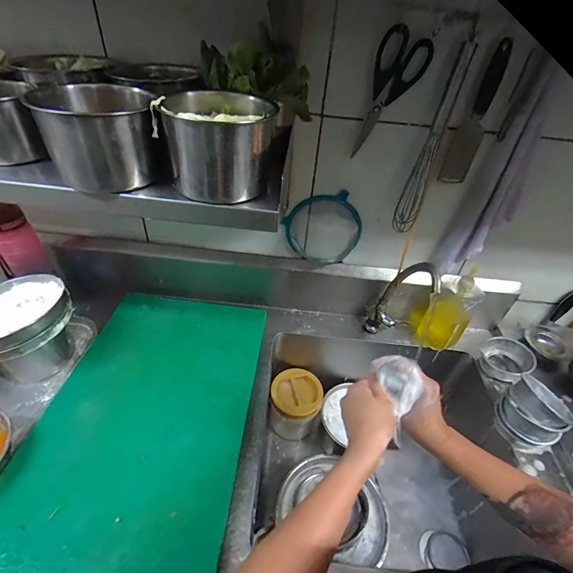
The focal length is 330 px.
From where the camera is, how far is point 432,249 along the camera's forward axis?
0.787 meters

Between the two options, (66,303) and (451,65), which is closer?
(451,65)

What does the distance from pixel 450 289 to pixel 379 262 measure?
0.571 ft

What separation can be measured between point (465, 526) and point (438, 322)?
491mm

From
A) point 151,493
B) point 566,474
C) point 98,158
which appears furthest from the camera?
point 566,474

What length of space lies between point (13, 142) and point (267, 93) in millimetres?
374

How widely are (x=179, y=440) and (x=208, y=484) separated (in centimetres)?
9.2

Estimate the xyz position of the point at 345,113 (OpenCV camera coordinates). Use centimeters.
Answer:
(11.6, -34.0, 65.4)

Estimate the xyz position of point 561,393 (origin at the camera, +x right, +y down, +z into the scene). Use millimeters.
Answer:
(603, 235, 732)

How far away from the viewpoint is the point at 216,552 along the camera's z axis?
19.60 inches

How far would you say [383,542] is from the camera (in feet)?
2.370

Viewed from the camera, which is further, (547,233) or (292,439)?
(292,439)

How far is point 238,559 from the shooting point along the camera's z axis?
509mm

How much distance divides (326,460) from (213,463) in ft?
1.171

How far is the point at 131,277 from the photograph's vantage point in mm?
876

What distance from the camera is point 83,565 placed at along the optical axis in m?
0.471

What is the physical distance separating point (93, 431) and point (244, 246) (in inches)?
19.65

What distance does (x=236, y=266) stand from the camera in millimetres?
890

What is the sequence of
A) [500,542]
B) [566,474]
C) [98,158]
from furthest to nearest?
[500,542] > [566,474] > [98,158]

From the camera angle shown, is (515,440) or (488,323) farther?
(488,323)

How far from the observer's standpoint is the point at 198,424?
62.8 cm

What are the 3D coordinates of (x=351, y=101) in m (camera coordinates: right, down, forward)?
(0.123, -0.349, 0.630)

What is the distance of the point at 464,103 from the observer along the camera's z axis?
60.9 centimetres
